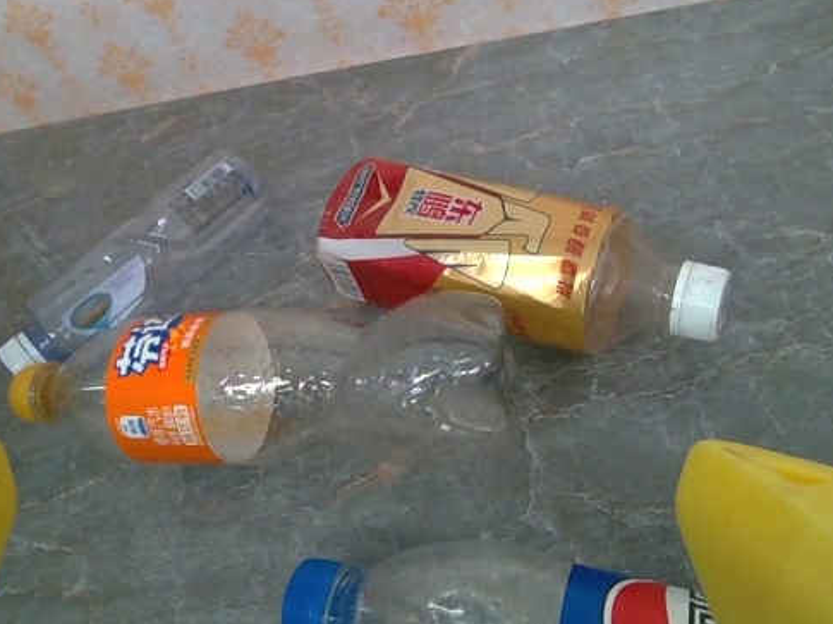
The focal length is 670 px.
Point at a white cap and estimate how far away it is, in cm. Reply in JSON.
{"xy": [698, 315], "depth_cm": 25.6}
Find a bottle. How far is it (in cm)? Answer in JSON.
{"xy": [445, 590], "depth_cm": 21.3}
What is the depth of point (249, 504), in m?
0.309
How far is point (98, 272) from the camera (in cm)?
39.1
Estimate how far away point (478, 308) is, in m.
0.271
